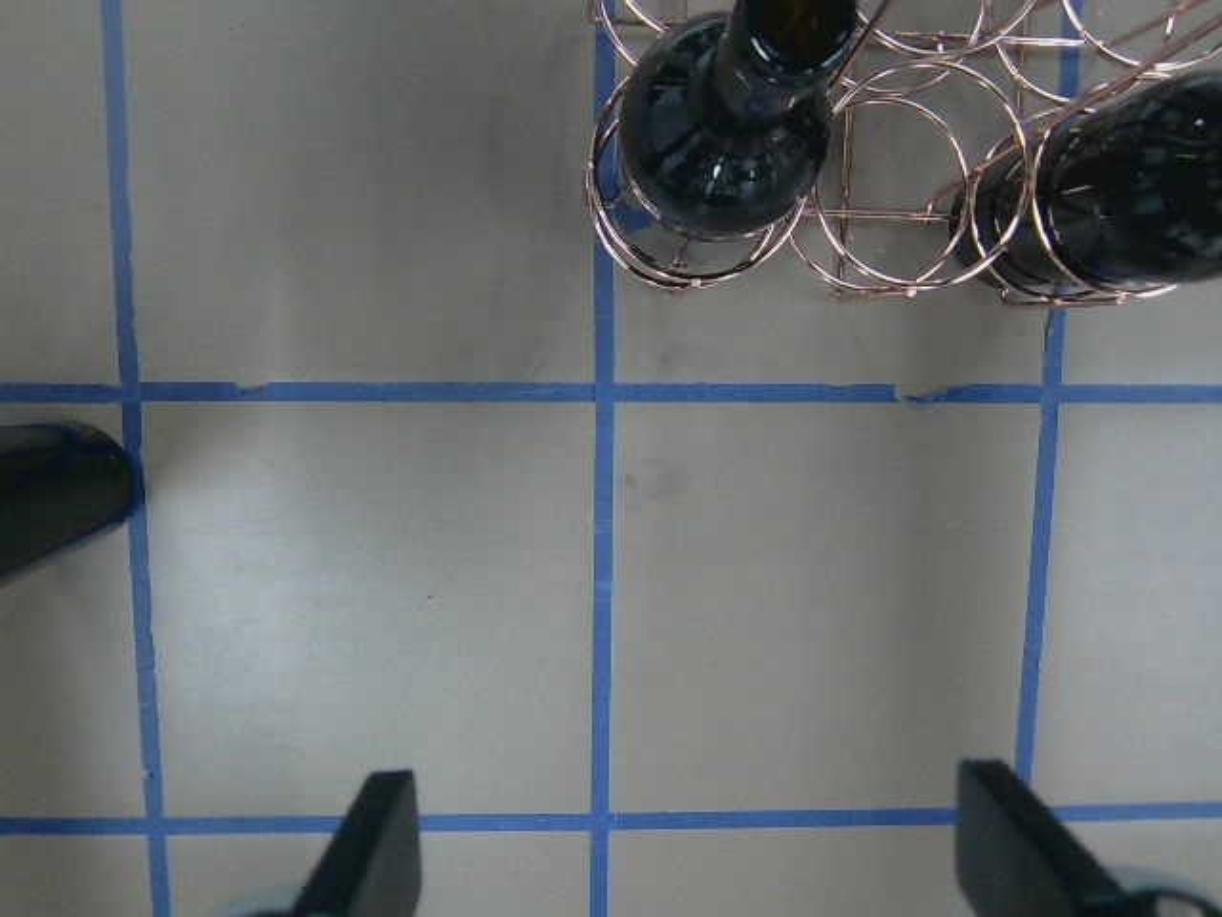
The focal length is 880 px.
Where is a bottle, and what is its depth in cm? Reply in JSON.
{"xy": [722, 113], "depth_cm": 25.2}
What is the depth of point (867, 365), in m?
0.465
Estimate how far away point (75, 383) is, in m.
0.454
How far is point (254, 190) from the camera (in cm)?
44.4
